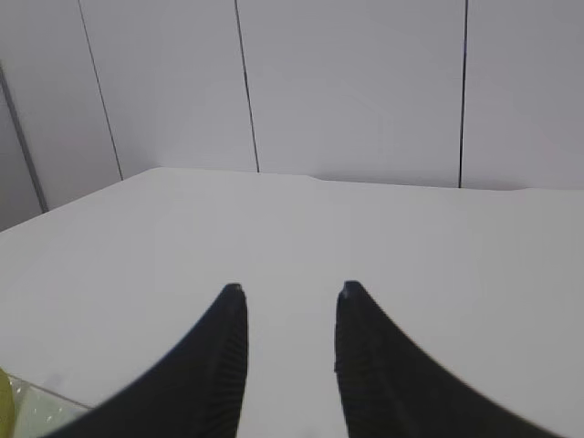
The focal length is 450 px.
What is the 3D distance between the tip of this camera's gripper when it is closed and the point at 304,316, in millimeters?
348

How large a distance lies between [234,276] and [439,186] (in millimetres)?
405

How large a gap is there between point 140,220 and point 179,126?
29.9cm

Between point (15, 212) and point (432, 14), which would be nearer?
point (432, 14)

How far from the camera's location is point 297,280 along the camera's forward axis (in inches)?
20.51

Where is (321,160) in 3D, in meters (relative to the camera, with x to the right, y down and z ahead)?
(0.053, -0.078, 0.855)

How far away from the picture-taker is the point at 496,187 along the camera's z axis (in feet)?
2.398

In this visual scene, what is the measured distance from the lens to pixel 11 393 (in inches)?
12.31

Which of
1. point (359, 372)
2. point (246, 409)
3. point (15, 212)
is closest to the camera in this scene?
point (359, 372)

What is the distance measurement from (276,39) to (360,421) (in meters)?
0.786

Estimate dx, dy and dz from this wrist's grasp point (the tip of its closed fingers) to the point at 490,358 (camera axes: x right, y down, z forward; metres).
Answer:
(0.165, 0.105, 0.255)

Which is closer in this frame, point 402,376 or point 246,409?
point 402,376

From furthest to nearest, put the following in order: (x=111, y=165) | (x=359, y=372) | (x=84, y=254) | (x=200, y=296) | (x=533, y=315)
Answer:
(x=111, y=165)
(x=84, y=254)
(x=200, y=296)
(x=533, y=315)
(x=359, y=372)

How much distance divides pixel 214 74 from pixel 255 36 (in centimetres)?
12.2

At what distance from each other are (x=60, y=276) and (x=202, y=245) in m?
0.185

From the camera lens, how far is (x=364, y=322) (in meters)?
0.094

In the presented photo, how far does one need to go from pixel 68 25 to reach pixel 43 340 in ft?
2.606

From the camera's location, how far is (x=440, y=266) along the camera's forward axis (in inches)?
20.38

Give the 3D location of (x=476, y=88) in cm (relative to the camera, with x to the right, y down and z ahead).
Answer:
(27.8, -17.2, 68.6)

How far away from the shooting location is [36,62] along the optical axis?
3.585ft

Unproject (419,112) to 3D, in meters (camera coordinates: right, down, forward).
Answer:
(0.206, -0.146, 0.739)

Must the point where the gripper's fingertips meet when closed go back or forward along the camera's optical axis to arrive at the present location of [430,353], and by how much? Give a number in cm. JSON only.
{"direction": "forward", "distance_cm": 26.7}

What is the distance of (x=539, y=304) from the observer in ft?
1.426

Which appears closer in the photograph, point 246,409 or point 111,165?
point 246,409

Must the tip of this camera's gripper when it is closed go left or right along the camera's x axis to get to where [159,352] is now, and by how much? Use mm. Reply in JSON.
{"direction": "left", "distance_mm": 126}

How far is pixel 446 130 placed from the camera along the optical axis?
72.9cm

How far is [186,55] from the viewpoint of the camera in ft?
2.939
